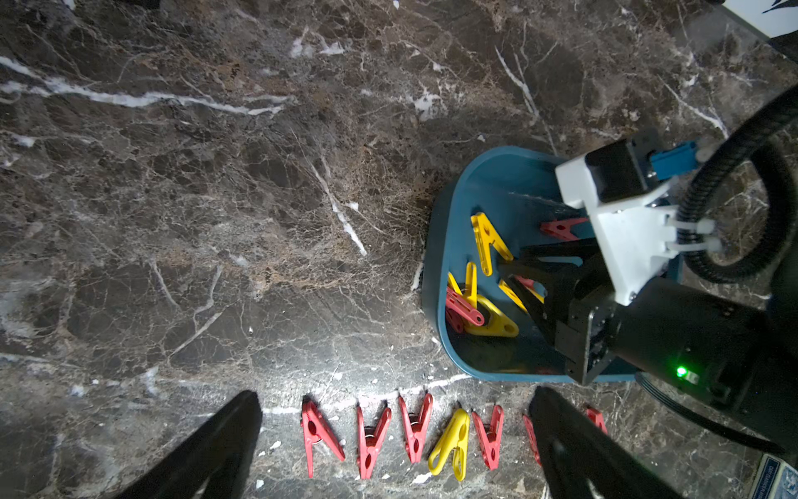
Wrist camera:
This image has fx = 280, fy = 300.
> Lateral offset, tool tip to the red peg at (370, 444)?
Estimate: 0.8 in to the left.
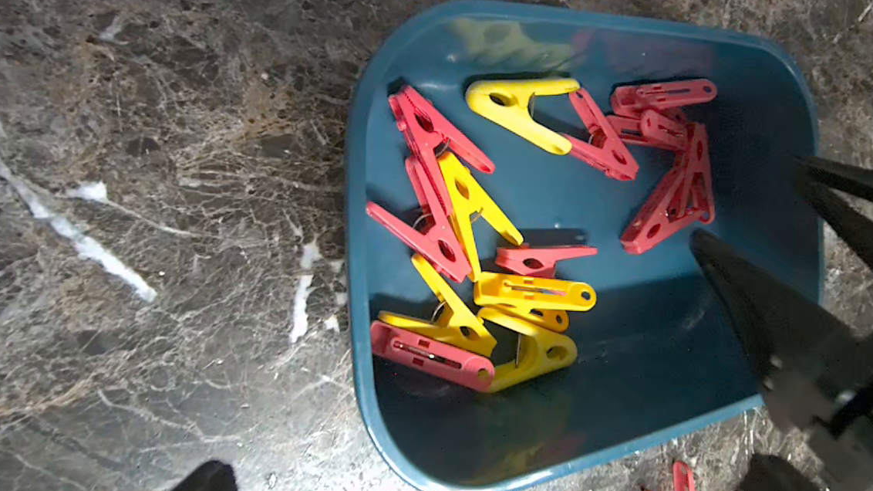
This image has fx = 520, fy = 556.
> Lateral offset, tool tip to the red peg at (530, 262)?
Estimate: 0.9 in to the right.
